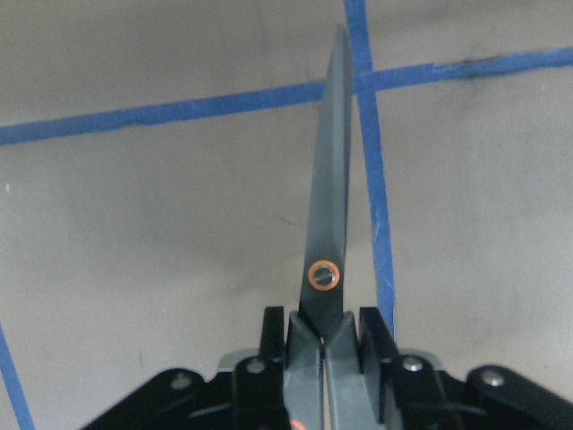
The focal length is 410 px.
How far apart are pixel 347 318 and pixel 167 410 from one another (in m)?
0.07

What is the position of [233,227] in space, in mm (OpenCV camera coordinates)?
(-32, 8, 233)

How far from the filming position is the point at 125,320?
0.799ft

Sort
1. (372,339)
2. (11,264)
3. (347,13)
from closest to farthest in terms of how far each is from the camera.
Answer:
(372,339)
(347,13)
(11,264)

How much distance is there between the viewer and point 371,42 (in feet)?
0.71

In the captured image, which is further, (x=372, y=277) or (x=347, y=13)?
(x=372, y=277)

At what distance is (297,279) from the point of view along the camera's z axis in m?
0.24

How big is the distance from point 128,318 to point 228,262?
0.227 feet

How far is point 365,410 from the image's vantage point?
0.456 ft

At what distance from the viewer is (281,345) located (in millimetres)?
133

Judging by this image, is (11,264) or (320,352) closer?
(320,352)

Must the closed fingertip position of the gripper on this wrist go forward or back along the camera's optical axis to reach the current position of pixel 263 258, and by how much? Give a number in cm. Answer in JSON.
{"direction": "forward", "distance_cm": 7.7}

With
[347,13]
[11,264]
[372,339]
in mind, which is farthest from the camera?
[11,264]

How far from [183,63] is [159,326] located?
0.15m

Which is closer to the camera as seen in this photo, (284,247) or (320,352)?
(320,352)

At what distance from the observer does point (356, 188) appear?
23.0 centimetres

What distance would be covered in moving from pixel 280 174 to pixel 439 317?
0.13m

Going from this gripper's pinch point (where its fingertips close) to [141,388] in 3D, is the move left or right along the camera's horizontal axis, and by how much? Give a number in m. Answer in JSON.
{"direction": "left", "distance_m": 0.050}

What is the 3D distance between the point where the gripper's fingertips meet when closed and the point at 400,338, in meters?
0.10

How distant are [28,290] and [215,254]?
11.1 cm

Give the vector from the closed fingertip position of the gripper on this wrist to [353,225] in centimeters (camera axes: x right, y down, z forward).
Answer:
(2.4, -5.2, 7.3)

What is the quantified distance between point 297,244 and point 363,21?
0.12m

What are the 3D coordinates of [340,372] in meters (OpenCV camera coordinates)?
(0.017, 0.054, 0.141)

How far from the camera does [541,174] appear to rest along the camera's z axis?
0.23m

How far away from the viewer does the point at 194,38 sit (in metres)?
0.21

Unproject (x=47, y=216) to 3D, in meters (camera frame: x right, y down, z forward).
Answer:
(-0.135, 0.001, 0.230)

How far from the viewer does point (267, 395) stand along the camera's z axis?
10.1 centimetres
